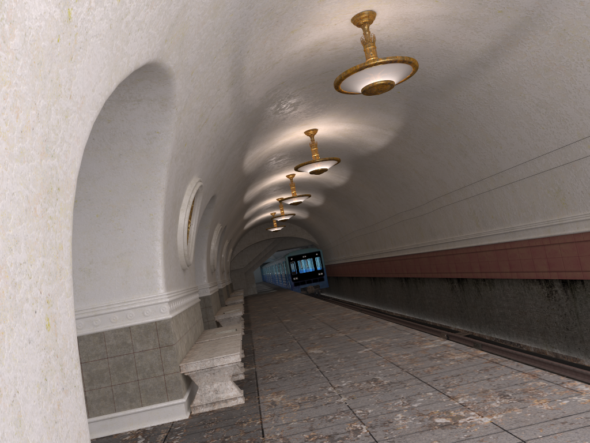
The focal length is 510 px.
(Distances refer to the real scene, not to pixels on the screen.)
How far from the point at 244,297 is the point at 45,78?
1114 inches

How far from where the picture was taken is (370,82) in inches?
230

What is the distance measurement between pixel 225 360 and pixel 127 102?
8.62ft

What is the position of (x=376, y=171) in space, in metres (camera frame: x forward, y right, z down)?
(13.42, 2.14, -1.31)

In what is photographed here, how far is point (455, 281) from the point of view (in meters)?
12.2

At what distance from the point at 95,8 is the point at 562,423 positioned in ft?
11.4

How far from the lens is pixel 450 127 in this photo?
902 cm

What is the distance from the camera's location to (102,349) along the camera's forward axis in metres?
4.94

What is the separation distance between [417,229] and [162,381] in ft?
32.6

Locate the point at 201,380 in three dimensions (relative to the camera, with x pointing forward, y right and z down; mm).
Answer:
(5135, -941, 1601)

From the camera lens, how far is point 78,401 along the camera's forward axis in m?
2.23

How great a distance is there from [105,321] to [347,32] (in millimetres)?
4414

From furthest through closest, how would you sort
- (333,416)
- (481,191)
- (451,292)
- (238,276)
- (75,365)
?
(238,276) → (451,292) → (481,191) → (333,416) → (75,365)

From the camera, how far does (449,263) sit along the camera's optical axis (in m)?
12.1

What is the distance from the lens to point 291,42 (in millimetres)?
6026

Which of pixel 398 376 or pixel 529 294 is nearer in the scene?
pixel 398 376

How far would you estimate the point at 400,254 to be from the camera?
15584mm

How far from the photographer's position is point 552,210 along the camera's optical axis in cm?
780

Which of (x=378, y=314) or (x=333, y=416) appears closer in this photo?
(x=333, y=416)

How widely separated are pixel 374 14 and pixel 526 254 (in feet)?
16.6

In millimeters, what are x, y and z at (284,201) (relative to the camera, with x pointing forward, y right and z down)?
(15391, -304, -616)

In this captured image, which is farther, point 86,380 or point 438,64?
point 438,64

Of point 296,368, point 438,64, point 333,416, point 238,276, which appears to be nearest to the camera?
point 333,416
